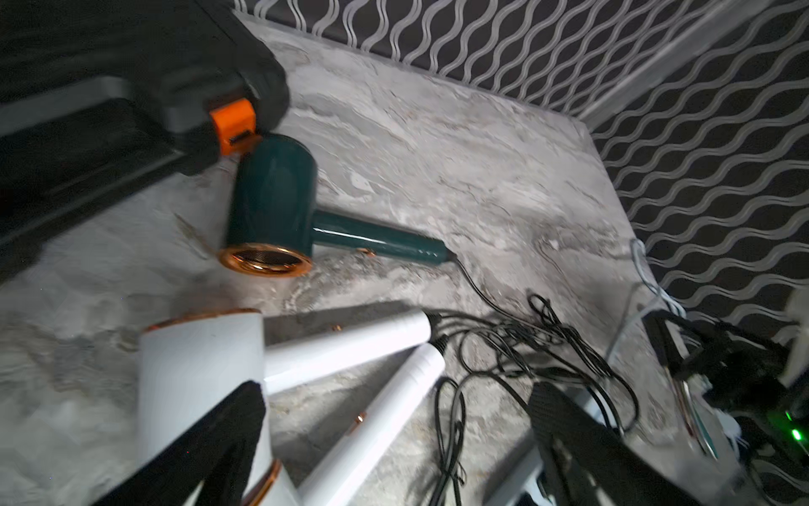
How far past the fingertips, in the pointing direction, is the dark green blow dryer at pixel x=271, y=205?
15.5 cm.

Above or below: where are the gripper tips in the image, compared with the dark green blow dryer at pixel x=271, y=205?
Below.

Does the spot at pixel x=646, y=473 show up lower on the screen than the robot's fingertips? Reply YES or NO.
YES.

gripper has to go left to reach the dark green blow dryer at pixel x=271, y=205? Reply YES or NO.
YES.

